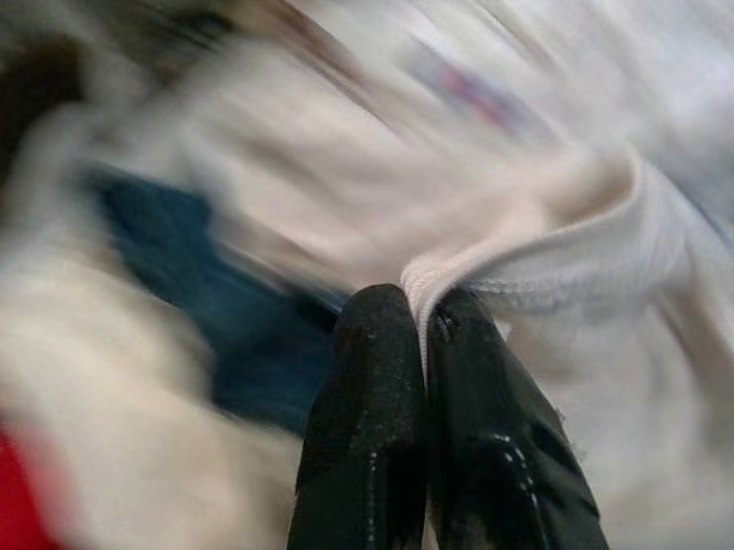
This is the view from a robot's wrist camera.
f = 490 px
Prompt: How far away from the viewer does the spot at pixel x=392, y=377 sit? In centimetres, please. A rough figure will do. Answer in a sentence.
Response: The camera sees the spot at pixel x=392, y=377 at a depth of 7 centimetres.

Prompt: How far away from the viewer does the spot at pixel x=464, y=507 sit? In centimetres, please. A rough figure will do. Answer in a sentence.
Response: The camera sees the spot at pixel x=464, y=507 at a depth of 6 centimetres.

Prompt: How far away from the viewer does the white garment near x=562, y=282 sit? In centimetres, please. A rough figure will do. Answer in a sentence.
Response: The camera sees the white garment near x=562, y=282 at a depth of 10 centimetres.

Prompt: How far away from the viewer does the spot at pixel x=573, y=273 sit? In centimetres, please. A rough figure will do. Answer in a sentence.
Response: The camera sees the spot at pixel x=573, y=273 at a depth of 10 centimetres.

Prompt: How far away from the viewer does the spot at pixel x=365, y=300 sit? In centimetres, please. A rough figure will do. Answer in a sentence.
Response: The camera sees the spot at pixel x=365, y=300 at a depth of 8 centimetres.

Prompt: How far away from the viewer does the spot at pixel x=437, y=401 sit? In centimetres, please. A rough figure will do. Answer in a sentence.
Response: The camera sees the spot at pixel x=437, y=401 at a depth of 7 centimetres.

